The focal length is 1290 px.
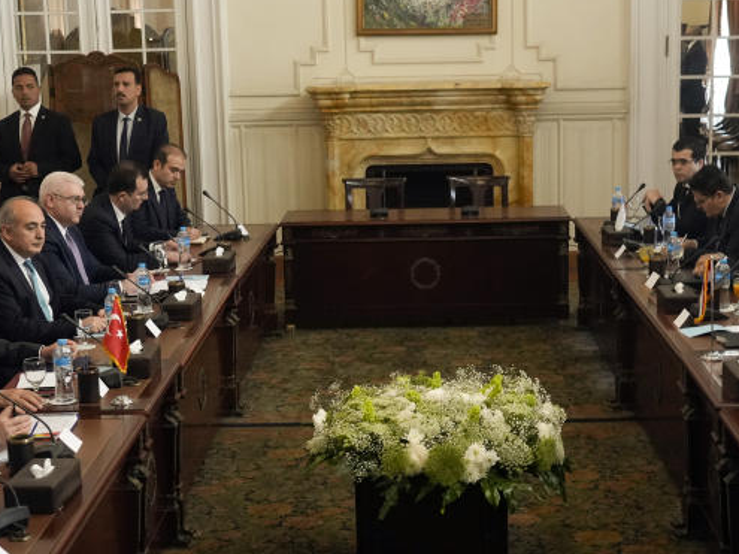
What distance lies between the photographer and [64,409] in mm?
4594

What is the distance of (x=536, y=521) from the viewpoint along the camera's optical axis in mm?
5404

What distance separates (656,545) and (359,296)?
373 centimetres

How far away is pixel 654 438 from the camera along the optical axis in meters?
6.17

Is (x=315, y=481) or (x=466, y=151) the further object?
(x=466, y=151)

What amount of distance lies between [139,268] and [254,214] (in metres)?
3.44

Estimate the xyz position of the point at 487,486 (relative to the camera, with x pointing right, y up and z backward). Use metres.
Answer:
(0.40, -0.71, -4.39)

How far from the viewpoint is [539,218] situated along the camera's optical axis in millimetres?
8392

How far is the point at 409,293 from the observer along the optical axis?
335 inches

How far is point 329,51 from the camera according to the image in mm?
10179

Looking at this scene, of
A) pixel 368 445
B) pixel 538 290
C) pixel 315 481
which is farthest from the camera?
pixel 538 290

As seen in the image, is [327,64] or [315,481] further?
[327,64]

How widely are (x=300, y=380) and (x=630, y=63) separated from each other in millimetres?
4251

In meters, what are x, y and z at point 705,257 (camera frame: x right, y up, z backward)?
(1.57, 0.09, -5.99)

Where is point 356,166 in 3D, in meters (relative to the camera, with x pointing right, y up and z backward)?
(-0.11, 0.88, -10.24)

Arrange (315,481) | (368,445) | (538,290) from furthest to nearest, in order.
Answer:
(538,290) > (315,481) > (368,445)

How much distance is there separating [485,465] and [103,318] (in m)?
2.00

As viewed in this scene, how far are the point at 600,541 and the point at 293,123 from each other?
5813 millimetres

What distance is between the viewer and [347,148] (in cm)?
1019

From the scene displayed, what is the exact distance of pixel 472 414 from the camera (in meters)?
4.45

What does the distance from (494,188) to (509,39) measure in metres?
1.42

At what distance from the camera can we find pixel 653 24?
33.0 feet
